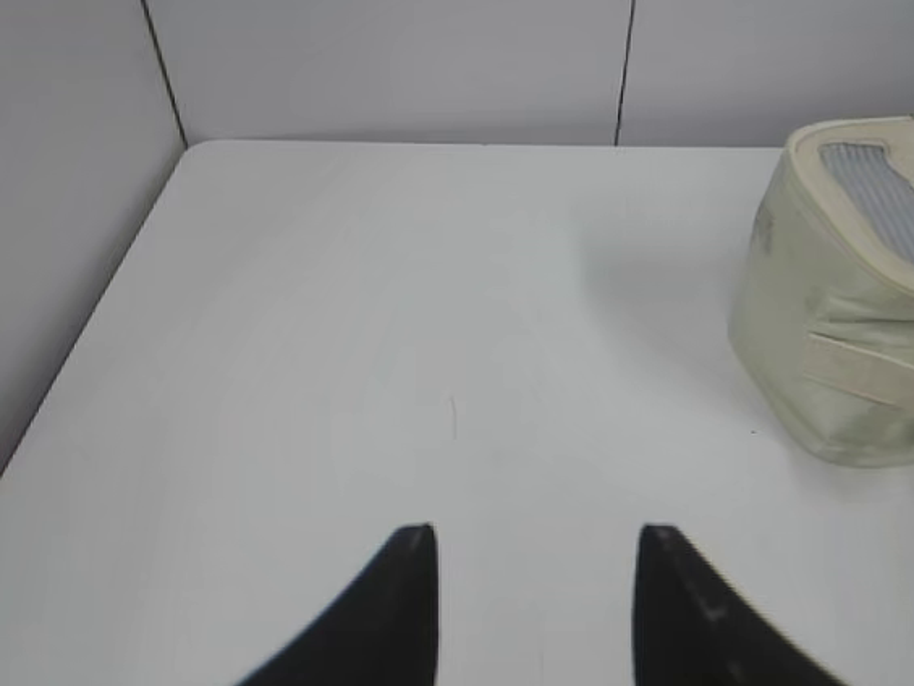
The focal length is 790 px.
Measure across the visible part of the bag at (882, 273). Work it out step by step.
Real size ≈ 19.9 cm
Endpoints: (882, 118), (882, 466)
Size in the image = 466 - 118 = 348 px
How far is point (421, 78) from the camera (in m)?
0.710
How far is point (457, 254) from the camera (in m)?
0.610
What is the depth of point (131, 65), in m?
0.638
